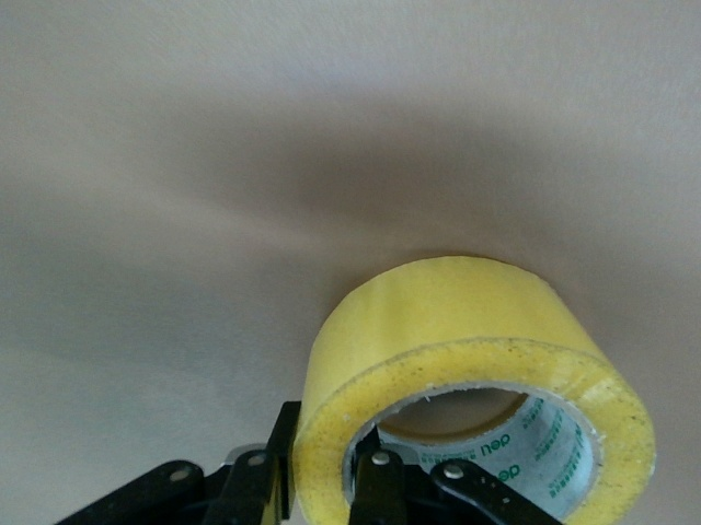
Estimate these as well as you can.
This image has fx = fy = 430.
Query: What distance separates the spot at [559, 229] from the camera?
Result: The depth is 14.6 centimeters.
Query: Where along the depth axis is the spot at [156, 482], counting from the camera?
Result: 10.6 centimeters.
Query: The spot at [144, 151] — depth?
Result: Estimated at 13.6 centimeters.
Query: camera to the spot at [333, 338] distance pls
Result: That's 14.5 centimeters.
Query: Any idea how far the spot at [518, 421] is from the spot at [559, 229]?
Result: I'd say 8.3 centimeters.
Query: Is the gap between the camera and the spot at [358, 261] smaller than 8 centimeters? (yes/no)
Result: No.
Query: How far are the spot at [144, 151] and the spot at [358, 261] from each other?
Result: ~8.0 centimeters
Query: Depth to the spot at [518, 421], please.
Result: Somewhere near 17.5 centimeters.
